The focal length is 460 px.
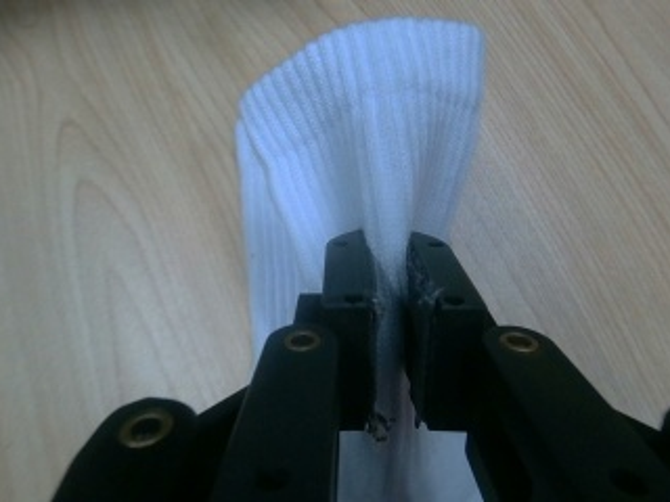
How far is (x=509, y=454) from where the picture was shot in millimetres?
61

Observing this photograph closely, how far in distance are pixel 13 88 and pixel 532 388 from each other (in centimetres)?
21.8

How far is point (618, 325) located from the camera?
5.99 inches

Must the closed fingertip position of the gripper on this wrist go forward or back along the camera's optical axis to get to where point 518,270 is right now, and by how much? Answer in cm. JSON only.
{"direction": "forward", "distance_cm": 4.6}

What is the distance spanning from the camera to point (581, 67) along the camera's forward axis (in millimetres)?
183

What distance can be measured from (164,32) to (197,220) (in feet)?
0.292

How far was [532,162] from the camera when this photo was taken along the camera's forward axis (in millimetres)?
171

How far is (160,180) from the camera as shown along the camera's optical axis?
0.171 meters

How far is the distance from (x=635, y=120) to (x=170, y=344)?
0.193 metres

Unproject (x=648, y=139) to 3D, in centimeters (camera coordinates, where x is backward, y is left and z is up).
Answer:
(-17.3, -12.1, 4.3)

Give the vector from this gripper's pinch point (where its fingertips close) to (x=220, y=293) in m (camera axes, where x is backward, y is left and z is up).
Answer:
(-0.045, 0.049, -0.008)

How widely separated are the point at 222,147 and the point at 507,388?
14.3 cm

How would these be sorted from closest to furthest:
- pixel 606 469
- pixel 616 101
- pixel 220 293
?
pixel 606 469
pixel 220 293
pixel 616 101

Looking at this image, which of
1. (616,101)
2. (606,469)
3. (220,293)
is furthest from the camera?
(616,101)

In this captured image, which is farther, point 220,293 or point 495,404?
point 220,293

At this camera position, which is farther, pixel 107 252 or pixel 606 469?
pixel 107 252

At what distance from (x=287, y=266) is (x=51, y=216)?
0.304 feet

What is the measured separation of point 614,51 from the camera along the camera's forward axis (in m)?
0.186

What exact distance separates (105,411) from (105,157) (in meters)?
0.093

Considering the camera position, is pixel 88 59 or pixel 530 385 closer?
pixel 530 385

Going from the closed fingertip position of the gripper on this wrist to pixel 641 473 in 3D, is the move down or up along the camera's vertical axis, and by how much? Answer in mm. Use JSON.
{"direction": "down", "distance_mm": 17}

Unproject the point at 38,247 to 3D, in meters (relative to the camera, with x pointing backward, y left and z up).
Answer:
(-0.164, 0.107, 0.001)

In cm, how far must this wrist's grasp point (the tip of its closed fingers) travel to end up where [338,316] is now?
3.6

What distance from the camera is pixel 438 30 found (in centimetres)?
12.0

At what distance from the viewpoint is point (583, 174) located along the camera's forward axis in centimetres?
16.9

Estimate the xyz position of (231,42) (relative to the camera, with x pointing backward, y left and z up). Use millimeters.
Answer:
(-190, 43, 87)

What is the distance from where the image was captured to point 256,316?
0.154 m
